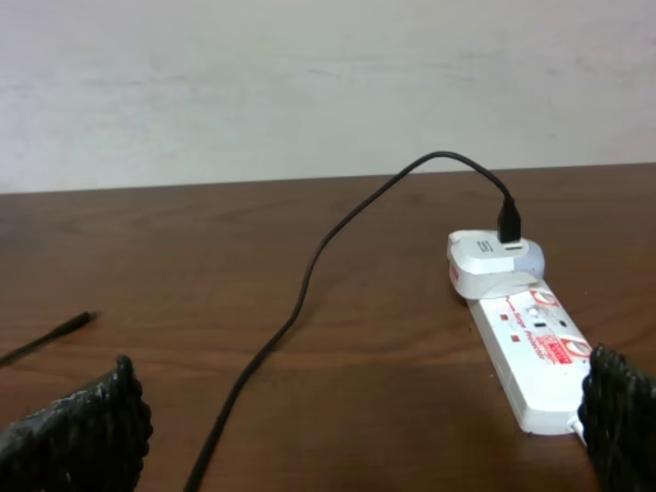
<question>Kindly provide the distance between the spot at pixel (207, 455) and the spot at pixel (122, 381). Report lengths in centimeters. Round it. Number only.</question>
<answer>20</answer>
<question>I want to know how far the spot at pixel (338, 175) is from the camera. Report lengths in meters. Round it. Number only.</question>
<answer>0.62</answer>
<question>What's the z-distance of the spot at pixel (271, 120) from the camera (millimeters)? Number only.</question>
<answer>581</answer>
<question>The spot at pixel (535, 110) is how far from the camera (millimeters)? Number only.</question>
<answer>567</answer>
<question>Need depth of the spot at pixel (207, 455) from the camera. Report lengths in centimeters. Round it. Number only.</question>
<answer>27</answer>
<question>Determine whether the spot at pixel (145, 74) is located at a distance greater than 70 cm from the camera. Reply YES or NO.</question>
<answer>NO</answer>
